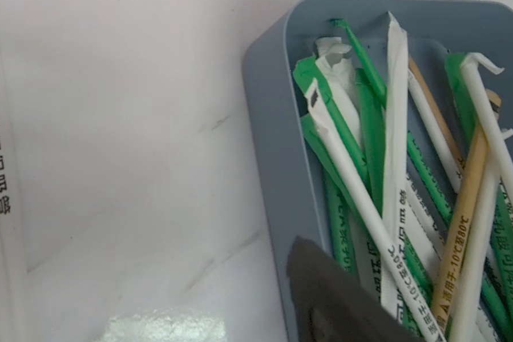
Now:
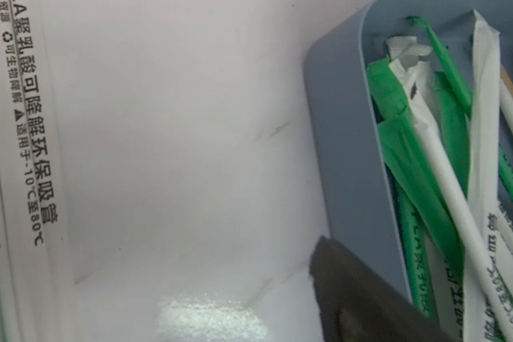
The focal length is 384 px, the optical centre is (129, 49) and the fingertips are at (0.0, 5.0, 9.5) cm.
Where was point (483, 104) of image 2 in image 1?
[395, 95]
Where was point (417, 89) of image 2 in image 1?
[340, 84]
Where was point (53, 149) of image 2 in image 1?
[6, 144]
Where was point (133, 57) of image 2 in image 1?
[84, 57]
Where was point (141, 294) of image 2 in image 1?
[90, 279]
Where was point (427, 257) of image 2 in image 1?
[350, 233]
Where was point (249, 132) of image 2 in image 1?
[192, 125]
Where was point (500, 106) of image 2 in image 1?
[409, 97]
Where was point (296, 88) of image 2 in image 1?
[236, 84]
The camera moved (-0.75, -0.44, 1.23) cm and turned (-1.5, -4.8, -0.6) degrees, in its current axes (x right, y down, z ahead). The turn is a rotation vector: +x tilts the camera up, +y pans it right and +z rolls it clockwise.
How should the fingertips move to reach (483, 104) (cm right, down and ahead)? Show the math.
Same point in image 1: (395, 95)
Lens distortion: small
With the camera's turn undone = (395, 95) rotated by (1.5, 4.8, 0.6) degrees = (444, 91)
Parallax in x = 444 − 483 = -39 px
Pixels from centre = 444 − 129 = 315 px
Depth = (focal length × move right − pixels from centre × move ahead) ÷ parallax = (384 × (-0.75) − 315 × 1.23) ÷ (-39) = (-288 − 387.45) ÷ (-39) = -675.45 ÷ (-39) = 17.3 cm
Right of the camera ≈ 16.0 cm
Down from the camera ≈ 2.3 cm
Offset = (right, down, depth) − fingertips = (16.0, 2.3, 17.3) − (0.0, 5.0, 9.5) = (16.0, -2.7, 7.8) cm
Between the fingers? no
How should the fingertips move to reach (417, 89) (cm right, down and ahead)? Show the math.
Same point in image 1: (340, 84)
Lens distortion: small
With the camera's turn undone = (340, 84) rotated by (1.5, 4.8, 0.6) degrees = (383, 78)
Parallax in x = 383 − 417 = -34 px
Pixels from centre = 383 − 129 = 254 px
Depth = (focal length × move right − pixels from centre × move ahead) ÷ parallax = (384 × (-0.75) − 254 × 1.23) ÷ (-34) = (-288 − 312.42) ÷ (-34) = -600.42 ÷ (-34) = 17.7 cm
Right of the camera = (x − centre x) × depth ÷ focal length = (417 − 129) × 17.7 ÷ 384 = 13.3 cm
Down from the camera = (y − centre y) × depth ÷ focal length = (89 − 49) × 17.7 ÷ 384 = 1.8 cm
Offset = (right, down, depth) − fingertips = (13.3, 1.8, 17.7) − (0.0, 5.0, 9.5) = (13.3, -3.2, 8.2) cm
Between the fingers? no
